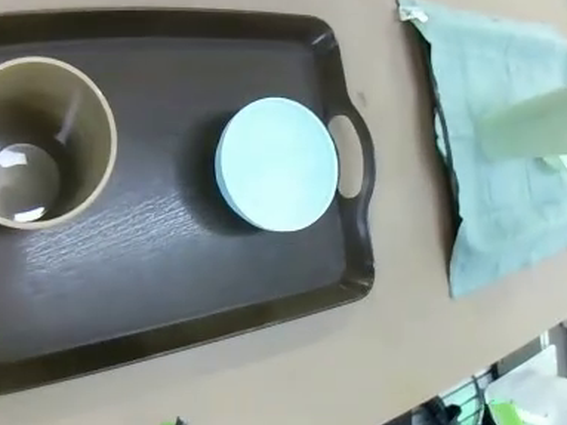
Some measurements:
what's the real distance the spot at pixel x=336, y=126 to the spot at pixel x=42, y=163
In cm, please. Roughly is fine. About 29 centimetres
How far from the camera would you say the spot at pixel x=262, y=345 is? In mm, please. About 487 millimetres
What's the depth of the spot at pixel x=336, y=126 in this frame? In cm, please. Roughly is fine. About 55 centimetres
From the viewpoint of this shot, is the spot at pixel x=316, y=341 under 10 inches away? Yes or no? No
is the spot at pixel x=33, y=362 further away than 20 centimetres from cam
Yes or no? Yes
